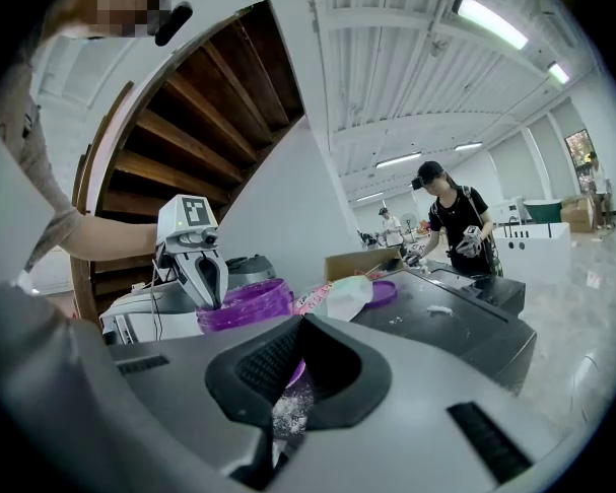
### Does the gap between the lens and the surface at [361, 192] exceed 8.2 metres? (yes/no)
no

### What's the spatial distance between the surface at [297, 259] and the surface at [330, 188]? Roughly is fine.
The 3D distance between the surface at [297, 259] and the surface at [330, 188] comes to 0.8 metres.

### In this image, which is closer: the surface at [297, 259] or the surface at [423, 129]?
The surface at [297, 259] and the surface at [423, 129] differ in depth, and the closer of them is the surface at [297, 259].

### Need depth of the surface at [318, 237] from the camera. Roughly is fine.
In camera coordinates, the surface at [318, 237] has a depth of 1.6 metres.

